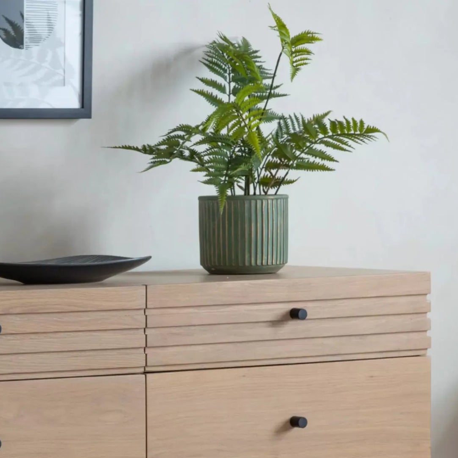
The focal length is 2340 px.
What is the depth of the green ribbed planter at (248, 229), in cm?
474.2
